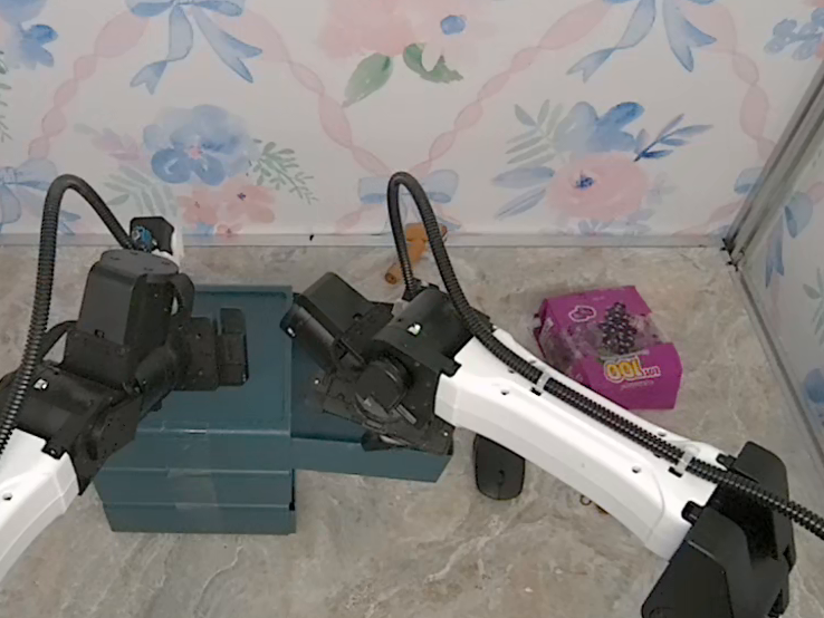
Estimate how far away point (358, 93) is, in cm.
108.9
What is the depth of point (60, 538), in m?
0.946
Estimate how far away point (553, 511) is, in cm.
96.6
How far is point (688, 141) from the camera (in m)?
1.143
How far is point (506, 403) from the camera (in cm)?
55.1
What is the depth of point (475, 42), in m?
1.031
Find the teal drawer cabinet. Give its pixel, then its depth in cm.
(210, 463), 81.9 cm
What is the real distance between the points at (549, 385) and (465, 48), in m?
0.616
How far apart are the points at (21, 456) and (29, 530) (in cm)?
4.5
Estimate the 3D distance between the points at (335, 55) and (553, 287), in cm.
44.9
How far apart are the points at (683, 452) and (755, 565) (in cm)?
9.3
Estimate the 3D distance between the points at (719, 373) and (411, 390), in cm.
68.2
